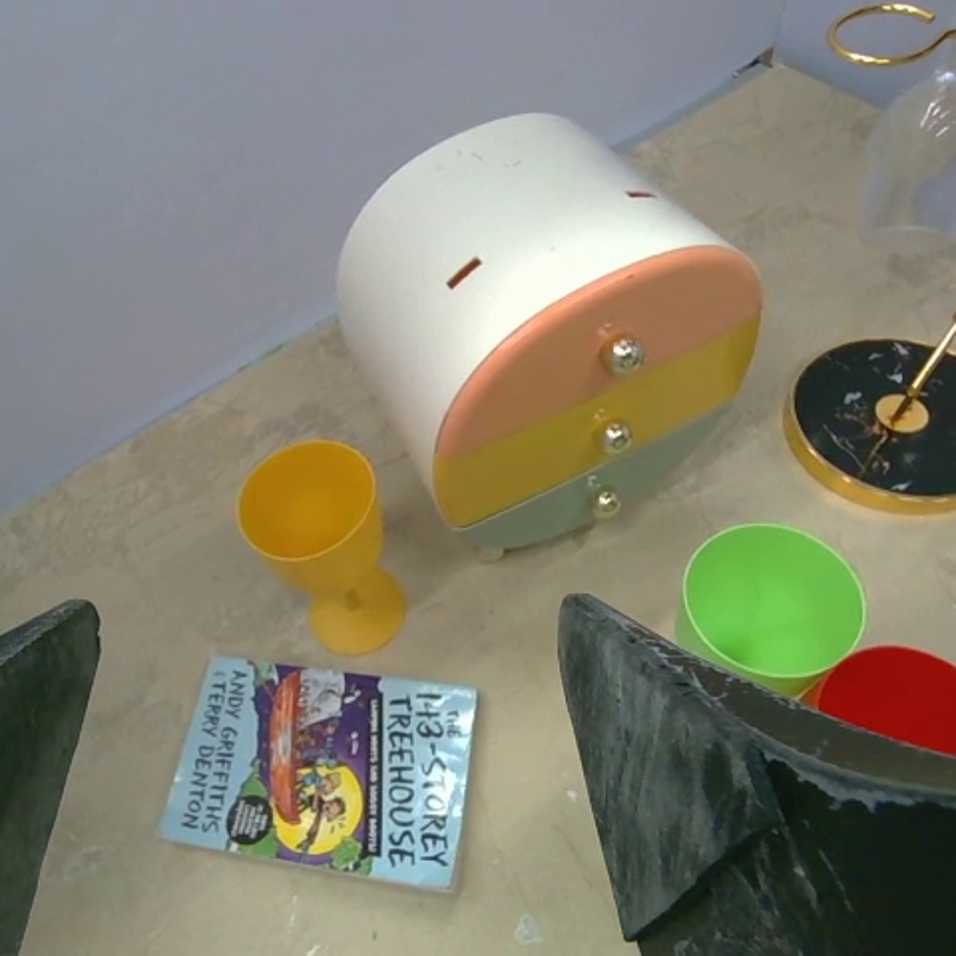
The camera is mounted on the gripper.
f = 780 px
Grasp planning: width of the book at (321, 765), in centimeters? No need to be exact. 13 cm
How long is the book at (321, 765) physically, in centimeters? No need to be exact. 20 cm
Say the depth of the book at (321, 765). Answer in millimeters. 520 mm
